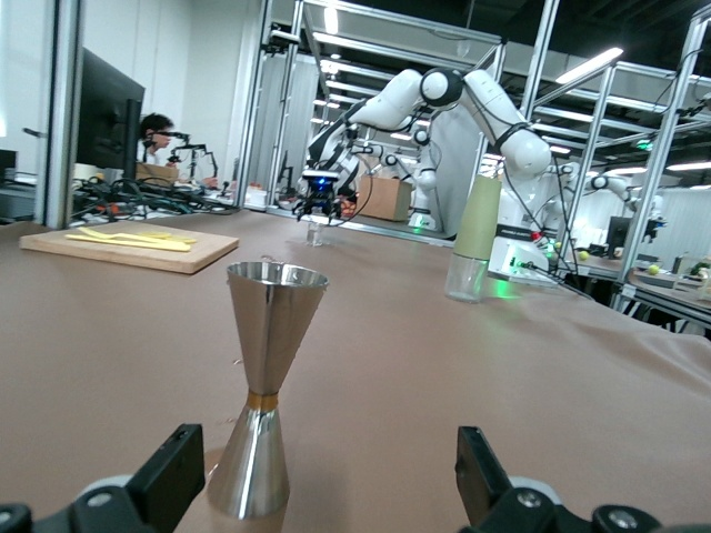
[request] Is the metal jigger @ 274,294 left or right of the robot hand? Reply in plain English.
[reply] To reach the metal jigger @ 274,294, the hand has to go left.
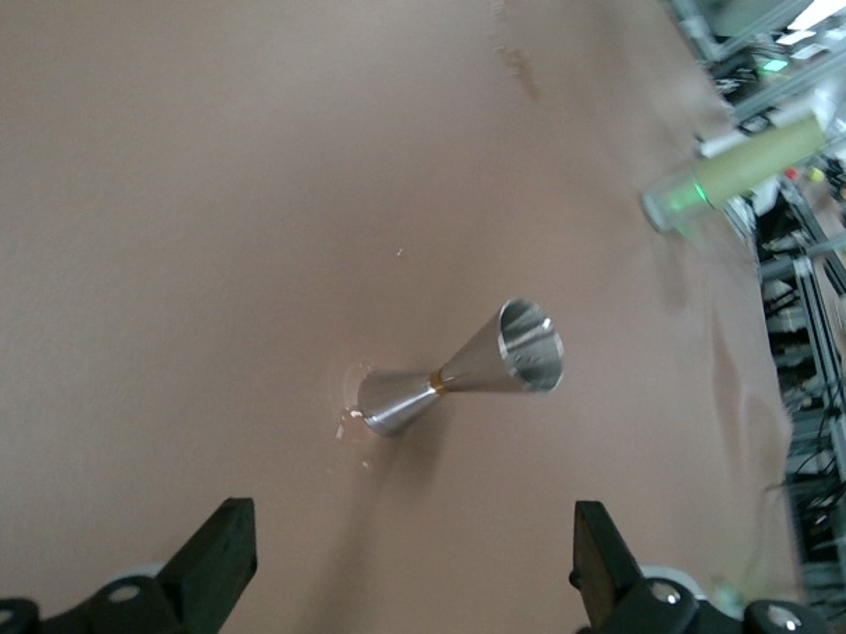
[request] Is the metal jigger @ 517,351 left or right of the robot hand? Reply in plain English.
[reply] To reach the metal jigger @ 517,351, the hand has to go right.
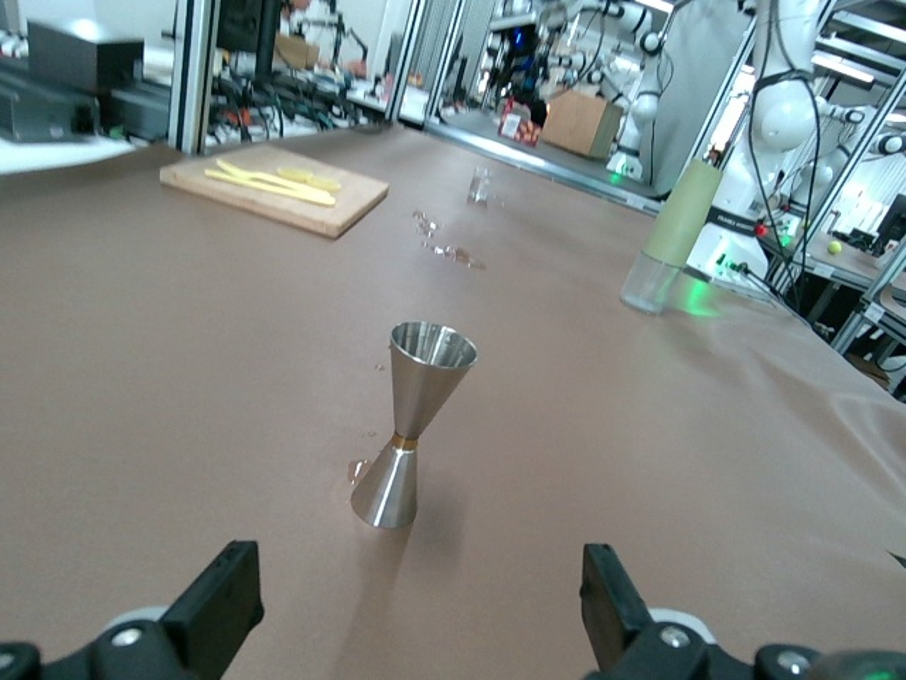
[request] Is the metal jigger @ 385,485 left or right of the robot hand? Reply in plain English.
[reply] To reach the metal jigger @ 385,485, the hand has to go left.
